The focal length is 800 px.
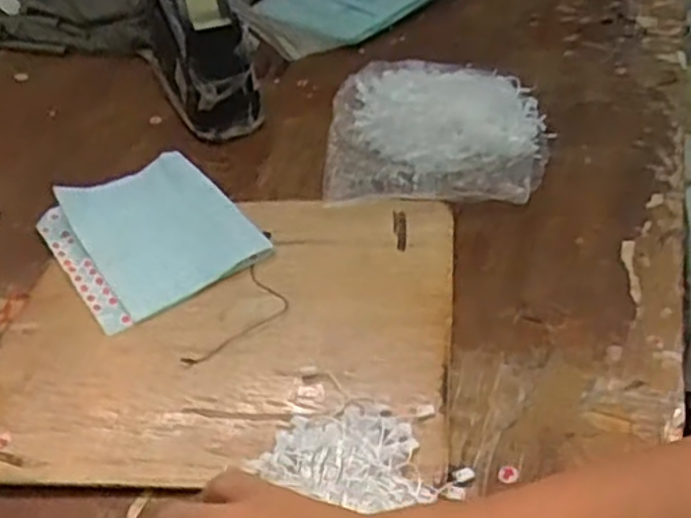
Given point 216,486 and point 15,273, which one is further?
point 15,273

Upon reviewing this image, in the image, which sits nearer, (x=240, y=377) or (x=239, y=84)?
(x=240, y=377)

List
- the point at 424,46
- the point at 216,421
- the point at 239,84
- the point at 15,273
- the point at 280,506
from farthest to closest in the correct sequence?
1. the point at 424,46
2. the point at 239,84
3. the point at 15,273
4. the point at 216,421
5. the point at 280,506

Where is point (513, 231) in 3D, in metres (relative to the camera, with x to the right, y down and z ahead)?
(0.120, -0.020, 0.562)

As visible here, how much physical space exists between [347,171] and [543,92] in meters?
0.233

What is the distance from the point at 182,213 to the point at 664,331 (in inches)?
13.69

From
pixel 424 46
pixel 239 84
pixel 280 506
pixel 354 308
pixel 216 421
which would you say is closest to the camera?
pixel 280 506

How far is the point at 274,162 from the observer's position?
66.1 centimetres

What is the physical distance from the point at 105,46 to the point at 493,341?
1.845 ft

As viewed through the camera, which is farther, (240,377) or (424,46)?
(424,46)

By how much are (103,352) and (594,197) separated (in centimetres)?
35.3

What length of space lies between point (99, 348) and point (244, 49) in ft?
0.916

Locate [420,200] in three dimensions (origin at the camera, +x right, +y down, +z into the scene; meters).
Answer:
(0.055, -0.043, 0.583)

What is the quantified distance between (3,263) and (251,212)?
18.1cm

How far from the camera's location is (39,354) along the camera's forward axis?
1.702ft

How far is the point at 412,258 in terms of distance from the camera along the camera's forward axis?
54.9 centimetres

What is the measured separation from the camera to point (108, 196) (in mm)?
630

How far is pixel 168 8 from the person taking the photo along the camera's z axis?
0.727 metres

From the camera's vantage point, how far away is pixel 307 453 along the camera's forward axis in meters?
0.422

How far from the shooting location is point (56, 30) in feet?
2.856

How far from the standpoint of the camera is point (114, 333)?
1.726 feet

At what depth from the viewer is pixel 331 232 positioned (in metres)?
0.576

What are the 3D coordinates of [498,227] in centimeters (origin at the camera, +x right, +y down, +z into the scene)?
(11.0, -2.3, 56.7)
